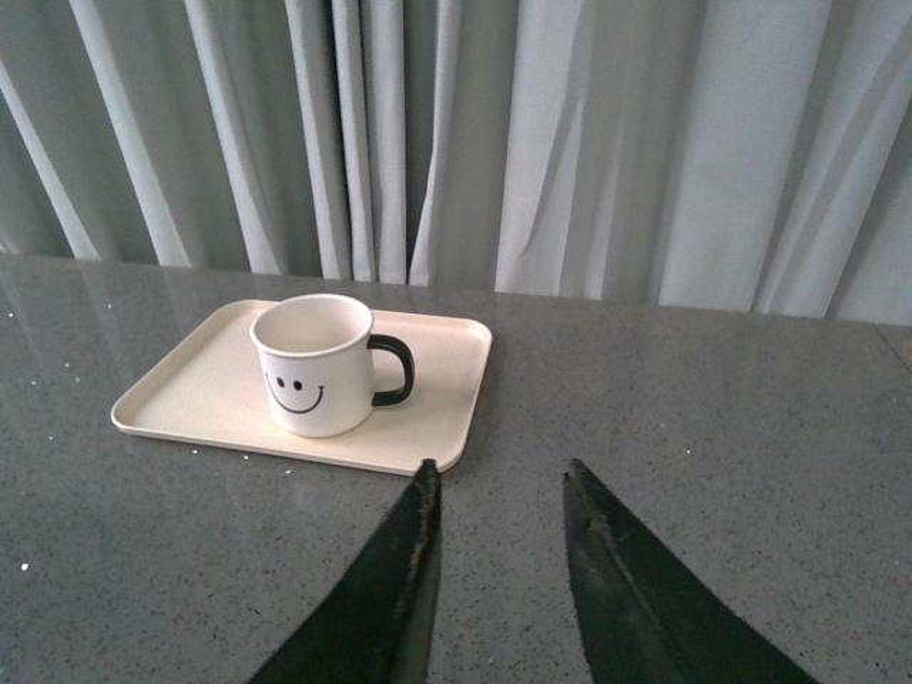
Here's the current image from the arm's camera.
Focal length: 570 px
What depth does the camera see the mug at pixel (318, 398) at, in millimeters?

439 mm.

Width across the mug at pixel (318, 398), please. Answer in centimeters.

11.0 cm.

